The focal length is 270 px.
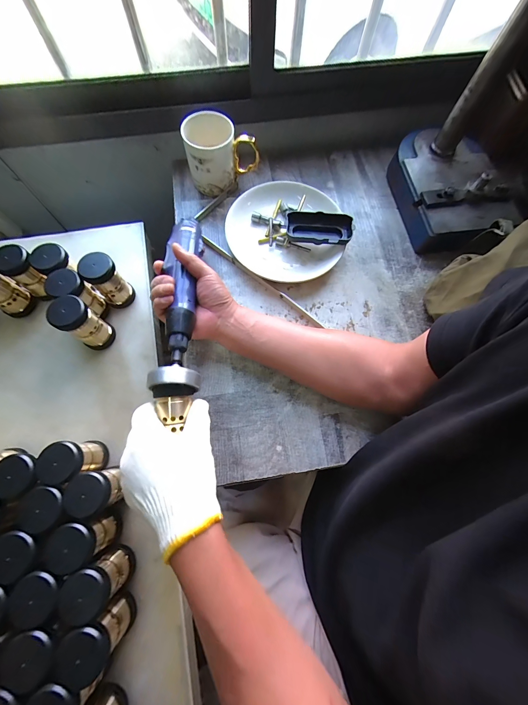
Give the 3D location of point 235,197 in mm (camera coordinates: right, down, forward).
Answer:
(-54, -293, 511)

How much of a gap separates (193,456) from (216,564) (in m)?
0.094

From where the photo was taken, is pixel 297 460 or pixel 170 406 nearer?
pixel 170 406

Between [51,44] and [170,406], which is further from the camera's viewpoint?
[51,44]

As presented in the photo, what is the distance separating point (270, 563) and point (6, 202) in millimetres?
828

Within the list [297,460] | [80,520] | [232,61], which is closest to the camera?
[80,520]

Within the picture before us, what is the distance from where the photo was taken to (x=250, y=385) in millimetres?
409

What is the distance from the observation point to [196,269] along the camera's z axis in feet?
1.211

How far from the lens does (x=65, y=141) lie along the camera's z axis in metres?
0.473

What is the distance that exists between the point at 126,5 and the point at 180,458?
59.0 centimetres

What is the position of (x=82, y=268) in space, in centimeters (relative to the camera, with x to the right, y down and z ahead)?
(-24.3, -11.3, 36.4)

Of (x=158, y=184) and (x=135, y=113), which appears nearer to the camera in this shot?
(x=135, y=113)

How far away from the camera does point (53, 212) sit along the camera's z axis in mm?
584

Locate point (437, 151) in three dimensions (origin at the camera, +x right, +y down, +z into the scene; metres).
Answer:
(0.319, -0.370, 0.499)

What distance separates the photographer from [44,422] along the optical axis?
0.382 m

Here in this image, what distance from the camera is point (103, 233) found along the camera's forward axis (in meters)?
0.488

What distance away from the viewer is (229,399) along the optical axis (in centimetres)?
40.1

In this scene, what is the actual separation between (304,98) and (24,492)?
0.704 m

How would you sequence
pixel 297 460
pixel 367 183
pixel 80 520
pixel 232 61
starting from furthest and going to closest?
pixel 367 183, pixel 232 61, pixel 297 460, pixel 80 520

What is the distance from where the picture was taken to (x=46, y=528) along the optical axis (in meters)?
0.282

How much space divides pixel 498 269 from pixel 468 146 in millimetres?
325

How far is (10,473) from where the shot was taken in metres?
0.296

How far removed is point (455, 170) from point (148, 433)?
0.673 meters
